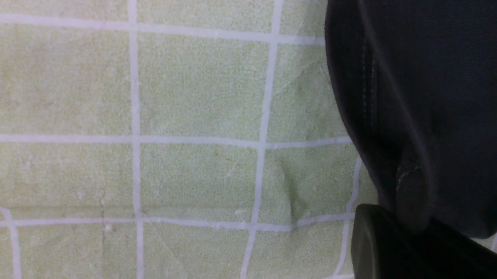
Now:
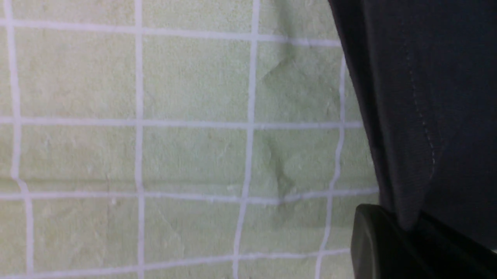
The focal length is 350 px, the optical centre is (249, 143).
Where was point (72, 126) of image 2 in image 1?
[56, 144]
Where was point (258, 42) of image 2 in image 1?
[278, 44]
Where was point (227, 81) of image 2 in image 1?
[240, 94]
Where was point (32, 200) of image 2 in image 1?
[18, 228]
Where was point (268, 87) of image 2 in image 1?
[288, 100]
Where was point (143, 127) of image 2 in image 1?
[141, 144]
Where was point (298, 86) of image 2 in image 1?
[322, 99]
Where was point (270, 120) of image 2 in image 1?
[288, 137]
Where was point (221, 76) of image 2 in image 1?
[233, 87]
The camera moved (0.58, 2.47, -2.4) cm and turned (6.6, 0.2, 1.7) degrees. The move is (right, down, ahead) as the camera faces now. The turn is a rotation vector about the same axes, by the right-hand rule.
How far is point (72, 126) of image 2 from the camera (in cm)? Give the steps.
Match in image 1: (56, 144)
Lens distortion: small
Corrected for the turn = (56, 144) rotated by (-6.6, -0.2, -1.7) degrees = (54, 190)
Shift in y = 190 − 126 = 64 px
Pixels from centre = 190 − 143 = 47 px
Depth = (focal length × move down − pixels from centre × move ahead) / shift = (350 × 2.47 − 47 × (-2.4)) / 64 = (864.5 − (-112.8)) / 64 = 977.3 / 64 = 15.3 cm
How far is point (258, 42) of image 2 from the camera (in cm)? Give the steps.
Match in image 1: (278, 44)
Lens distortion: small
Corrected for the turn = (278, 44) rotated by (-6.6, -0.2, -1.7) degrees = (274, 86)
Shift in y = 86 − 42 = 44 px
Pixels from centre = 86 − 143 = -57 px
Depth = (focal length × move down − pixels from centre × move ahead) / shift = (350 × 2.47 − (-57) × (-2.4)) / 44 = (864.5 − 136.8) / 44 = 727.7 / 44 = 16.5 cm
